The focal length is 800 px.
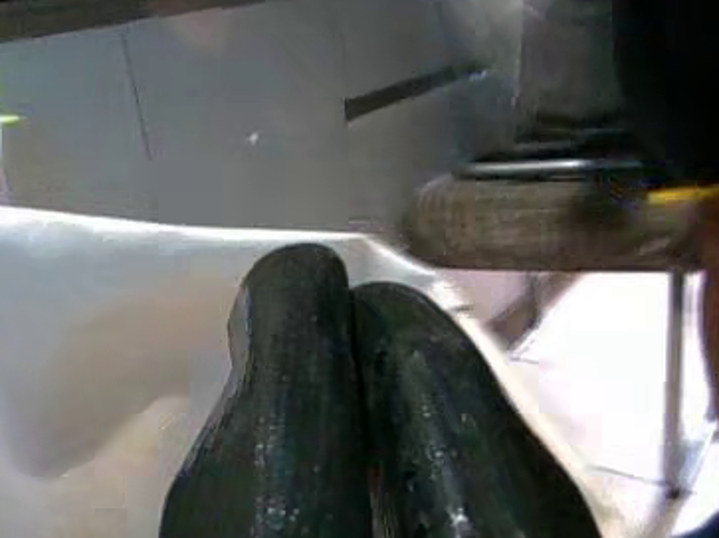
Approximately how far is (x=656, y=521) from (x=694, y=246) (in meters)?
0.357

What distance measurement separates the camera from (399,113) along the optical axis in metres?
1.142

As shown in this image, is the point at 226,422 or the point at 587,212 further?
the point at 587,212

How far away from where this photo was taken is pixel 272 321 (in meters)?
0.080

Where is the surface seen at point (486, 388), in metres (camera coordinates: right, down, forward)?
(0.011, 0.010, 0.071)

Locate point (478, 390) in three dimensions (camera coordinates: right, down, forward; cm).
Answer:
(1.0, 1.0, 7.1)

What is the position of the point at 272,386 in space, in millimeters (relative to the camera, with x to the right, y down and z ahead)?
(-8, 10, 70)

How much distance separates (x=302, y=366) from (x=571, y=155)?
1034mm

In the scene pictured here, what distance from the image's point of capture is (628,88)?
827 mm

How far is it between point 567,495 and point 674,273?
37.95 inches

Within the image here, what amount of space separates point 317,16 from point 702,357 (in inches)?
24.15

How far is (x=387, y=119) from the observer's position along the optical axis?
1122 millimetres

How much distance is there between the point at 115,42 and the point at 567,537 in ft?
2.636

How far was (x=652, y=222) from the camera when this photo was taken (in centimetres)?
95.1

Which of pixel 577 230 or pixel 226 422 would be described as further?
pixel 577 230

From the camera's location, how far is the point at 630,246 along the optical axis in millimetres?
971

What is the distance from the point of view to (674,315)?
990mm

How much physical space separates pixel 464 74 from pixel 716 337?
499 mm

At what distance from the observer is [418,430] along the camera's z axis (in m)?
0.068

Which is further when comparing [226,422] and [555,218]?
[555,218]

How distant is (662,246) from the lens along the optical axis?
95.7cm
